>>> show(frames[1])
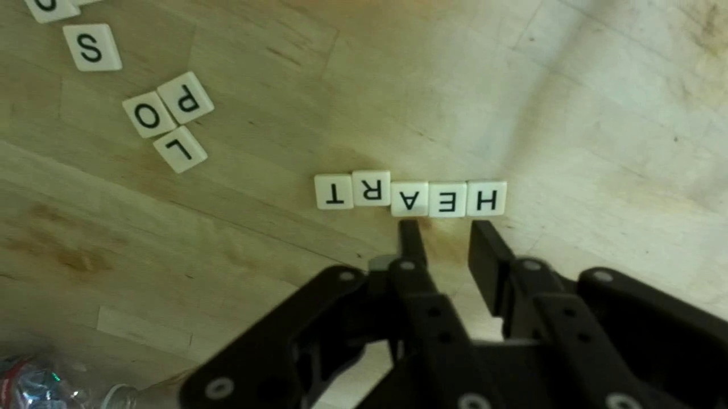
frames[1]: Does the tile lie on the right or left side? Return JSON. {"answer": "left"}
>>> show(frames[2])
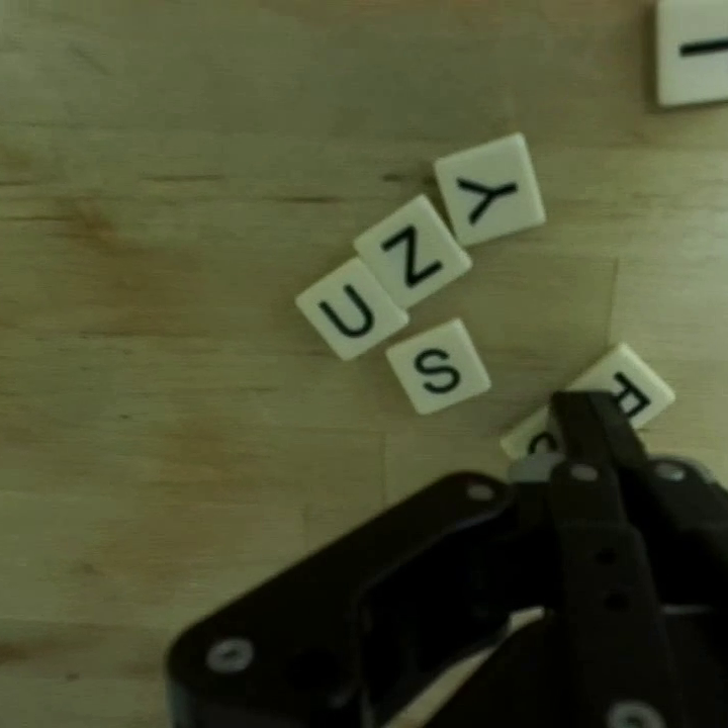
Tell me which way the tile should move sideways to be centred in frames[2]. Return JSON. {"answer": "left"}
